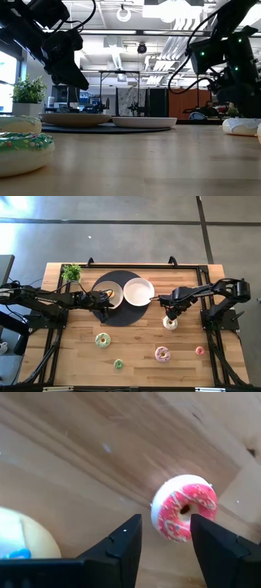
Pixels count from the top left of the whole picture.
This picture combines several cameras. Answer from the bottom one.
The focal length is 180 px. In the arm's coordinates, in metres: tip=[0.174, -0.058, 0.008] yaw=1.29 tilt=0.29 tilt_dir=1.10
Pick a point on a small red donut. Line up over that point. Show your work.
Small red donut: at (185, 514)
Spot straight below the gripper: (167, 516)
Offset right in the image ≈ 0.016 m
Offset up in the image ≈ -0.006 m
Image right, in the arm's axes = (cos(yaw), sin(yaw)) = (cos(1.29), sin(1.29)) = (0.277, 0.961)
Image up, in the arm's axes = (-sin(yaw), cos(yaw)) = (-0.961, 0.277)
Move = offset right * image right + offset up * image up = 0.016 * (0.277, 0.961) + (-0.006) * (-0.961, 0.277) = (0.010, 0.014) m
Target = tip + move = (0.174, -0.058) + (0.010, 0.014) = (0.184, -0.044) m
Distance to move = sqrt(0.010^2 + 0.014^2) = 0.017 m
Lined up before moving (within 0.02 m)? 0.017 < 0.02, so yes
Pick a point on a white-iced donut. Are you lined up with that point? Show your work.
White-iced donut: at (163, 497)
Spot straight below the gripper: (167, 516)
Offset right in the image ≈ -0.002 m
Offset up in the image ≈ 0.011 m
Image right, in the arm's axes = (cos(yaw), sin(yaw)) = (cos(1.29), sin(1.29)) = (0.277, 0.961)
Image up, in the arm's axes = (-sin(yaw), cos(yaw)) = (-0.961, 0.277)
Move = offset right * image right + offset up * image up = -0.002 * (0.277, 0.961) + 0.011 * (-0.961, 0.277) = (-0.011, 0.001) m
Target = tip + move = (0.174, -0.058) + (-0.011, 0.001) = (0.163, -0.057) m
Distance to move = sqrt((-0.011)^2 + 0.001^2) = 0.011 m
Lined up (within 0.02 m)? 0.011 < 0.02, so yes
